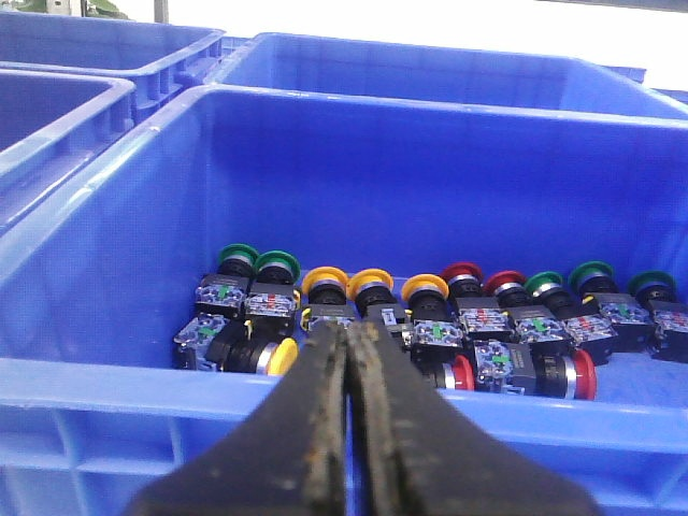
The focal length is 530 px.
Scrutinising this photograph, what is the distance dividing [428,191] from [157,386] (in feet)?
1.085

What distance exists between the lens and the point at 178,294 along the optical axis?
36.0 centimetres

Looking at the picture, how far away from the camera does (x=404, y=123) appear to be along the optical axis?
412 mm

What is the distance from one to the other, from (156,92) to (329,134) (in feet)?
0.544

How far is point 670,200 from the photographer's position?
44.0 cm

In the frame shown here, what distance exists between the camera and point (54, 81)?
404 mm

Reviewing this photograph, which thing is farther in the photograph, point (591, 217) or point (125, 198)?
point (591, 217)

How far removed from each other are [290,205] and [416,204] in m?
0.105

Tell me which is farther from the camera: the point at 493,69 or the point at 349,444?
the point at 493,69

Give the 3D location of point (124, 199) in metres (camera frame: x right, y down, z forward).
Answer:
(-0.110, -0.018, 0.266)

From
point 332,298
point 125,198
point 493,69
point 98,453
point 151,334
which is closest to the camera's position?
point 98,453

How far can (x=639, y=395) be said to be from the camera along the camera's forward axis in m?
0.377

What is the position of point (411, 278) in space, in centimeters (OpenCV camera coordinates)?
(5.9, 3.8, 47.0)

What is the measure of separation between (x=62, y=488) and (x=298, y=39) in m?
0.617

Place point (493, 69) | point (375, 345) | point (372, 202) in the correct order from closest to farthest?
point (375, 345) → point (372, 202) → point (493, 69)

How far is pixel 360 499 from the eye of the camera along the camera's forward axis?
98 millimetres

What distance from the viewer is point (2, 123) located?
0.417 m

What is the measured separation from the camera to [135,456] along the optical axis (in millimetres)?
147

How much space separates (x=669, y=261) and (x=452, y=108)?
0.763 ft

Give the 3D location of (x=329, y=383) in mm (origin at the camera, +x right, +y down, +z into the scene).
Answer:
(-3, 25, 90)

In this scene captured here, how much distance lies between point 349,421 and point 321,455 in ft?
0.142

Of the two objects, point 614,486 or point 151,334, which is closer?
point 614,486

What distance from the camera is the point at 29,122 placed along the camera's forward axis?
0.416 metres
